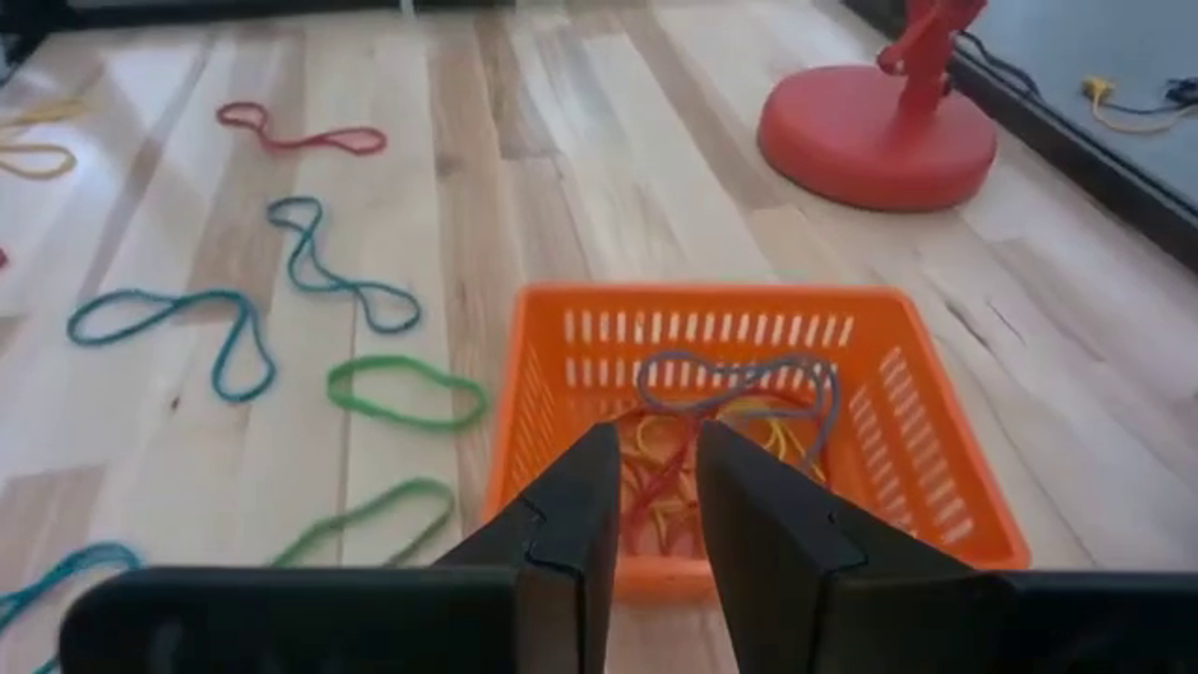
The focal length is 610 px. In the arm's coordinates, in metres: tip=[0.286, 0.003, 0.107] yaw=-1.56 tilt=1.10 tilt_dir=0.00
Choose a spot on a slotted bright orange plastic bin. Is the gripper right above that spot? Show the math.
Slotted bright orange plastic bin: at (905, 461)
Going straight down, the gripper lands at: (624, 653)
Offset right in the image ≈ 0.103 m
Offset up in the image ≈ 0.058 m
Image right, in the arm's axes = (cos(yaw), sin(yaw)) = (cos(-1.56), sin(-1.56)) = (0.011, -1.000)
Image up, in the arm's axes = (-sin(yaw), cos(yaw)) = (1.000, 0.011)
Move = offset right × image right + offset up × image up = 0.103 × (0.011, -1.000) + 0.058 × (1.000, 0.011) = (0.059, -0.102) m
Goal = tip + move = (0.286, 0.003) + (0.059, -0.102) = (0.345, -0.099) m
Length of the move = √(0.059² + (-0.102)²) = 0.118 m
Lined up (within 0.02 m)? 0.118 ≥ 0.02, so no
